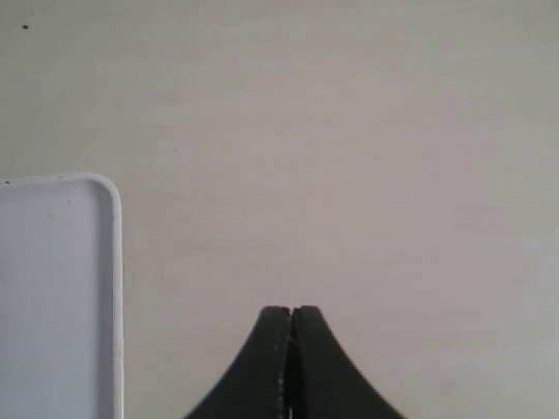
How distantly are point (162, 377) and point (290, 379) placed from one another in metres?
0.286

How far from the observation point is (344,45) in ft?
1.598

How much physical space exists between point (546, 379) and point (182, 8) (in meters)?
0.447

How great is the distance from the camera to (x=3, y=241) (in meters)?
0.394

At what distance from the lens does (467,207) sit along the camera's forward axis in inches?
16.50

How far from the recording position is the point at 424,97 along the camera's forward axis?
46.5 centimetres

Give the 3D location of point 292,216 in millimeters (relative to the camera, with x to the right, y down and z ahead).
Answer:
(10, 6, 411)

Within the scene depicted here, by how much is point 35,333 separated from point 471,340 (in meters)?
0.312

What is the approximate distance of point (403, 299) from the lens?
0.386 m

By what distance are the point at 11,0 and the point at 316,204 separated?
0.357 m

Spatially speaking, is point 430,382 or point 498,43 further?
point 498,43

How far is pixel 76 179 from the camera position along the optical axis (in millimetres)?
412

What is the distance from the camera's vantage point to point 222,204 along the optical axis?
414 millimetres

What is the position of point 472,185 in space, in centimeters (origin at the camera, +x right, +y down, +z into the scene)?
(16.2, -2.0, 42.8)

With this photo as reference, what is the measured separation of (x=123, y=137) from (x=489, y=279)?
0.319 m

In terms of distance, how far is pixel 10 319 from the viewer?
0.370 metres

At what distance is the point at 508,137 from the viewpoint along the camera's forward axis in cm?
44.9

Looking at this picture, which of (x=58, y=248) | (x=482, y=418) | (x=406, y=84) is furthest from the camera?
(x=406, y=84)

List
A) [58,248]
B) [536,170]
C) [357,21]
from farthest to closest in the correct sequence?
[357,21]
[536,170]
[58,248]

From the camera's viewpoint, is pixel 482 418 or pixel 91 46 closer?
pixel 482 418

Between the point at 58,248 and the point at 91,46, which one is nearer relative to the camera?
the point at 58,248

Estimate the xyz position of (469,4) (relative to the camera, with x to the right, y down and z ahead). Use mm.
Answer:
(192, -207, 515)

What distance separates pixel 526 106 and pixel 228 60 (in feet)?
0.906
